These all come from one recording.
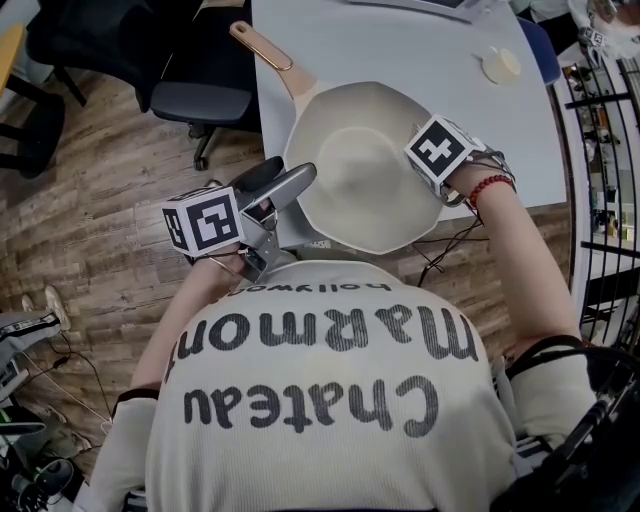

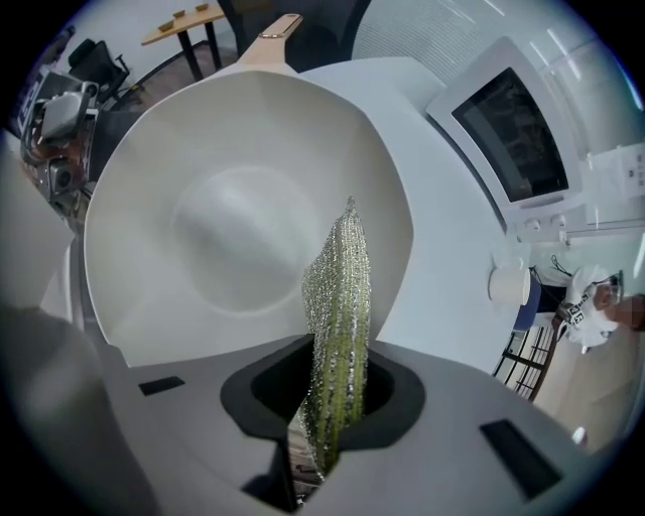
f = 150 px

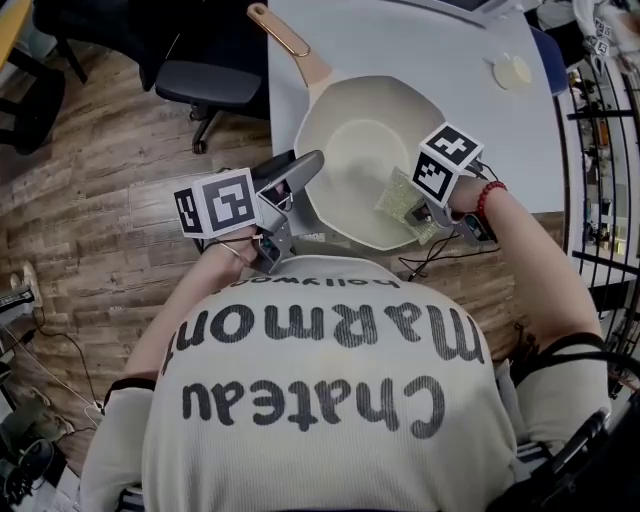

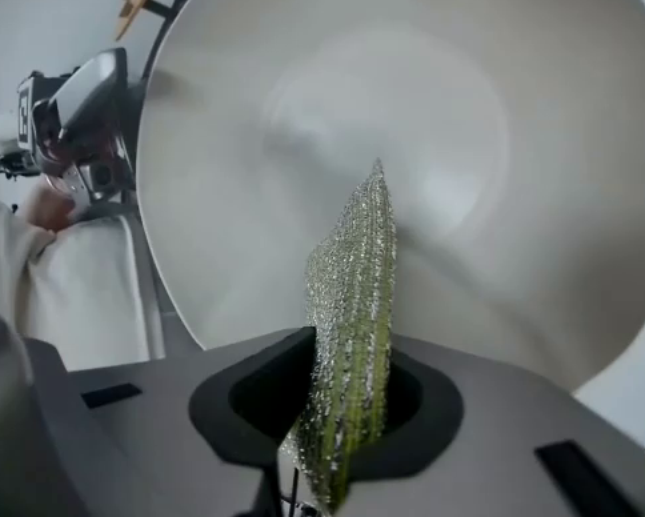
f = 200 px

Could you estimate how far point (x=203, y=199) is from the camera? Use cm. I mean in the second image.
~16.4 centimeters
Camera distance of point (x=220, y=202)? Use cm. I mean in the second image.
~17.0 centimeters
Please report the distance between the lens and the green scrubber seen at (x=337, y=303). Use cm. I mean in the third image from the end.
~7.8 centimeters
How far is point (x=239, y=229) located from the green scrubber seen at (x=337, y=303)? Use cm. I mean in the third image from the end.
~16.1 centimeters
